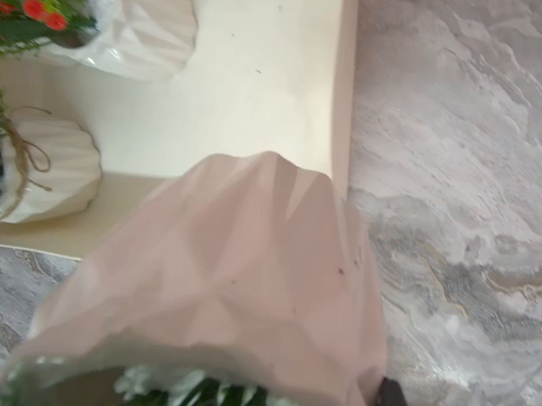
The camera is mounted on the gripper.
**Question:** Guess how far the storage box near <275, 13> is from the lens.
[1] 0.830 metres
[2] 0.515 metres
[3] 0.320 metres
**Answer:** 3

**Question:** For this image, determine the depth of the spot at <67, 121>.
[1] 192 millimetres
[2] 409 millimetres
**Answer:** 2

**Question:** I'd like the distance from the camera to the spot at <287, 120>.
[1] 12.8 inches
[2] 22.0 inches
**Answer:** 1

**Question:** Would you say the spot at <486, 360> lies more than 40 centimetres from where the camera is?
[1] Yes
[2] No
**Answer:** 2

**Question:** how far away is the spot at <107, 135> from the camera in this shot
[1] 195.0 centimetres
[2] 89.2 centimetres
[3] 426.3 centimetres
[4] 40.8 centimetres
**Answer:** 4

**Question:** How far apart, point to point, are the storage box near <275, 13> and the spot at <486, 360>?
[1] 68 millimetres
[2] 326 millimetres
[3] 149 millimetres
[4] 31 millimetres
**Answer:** 2

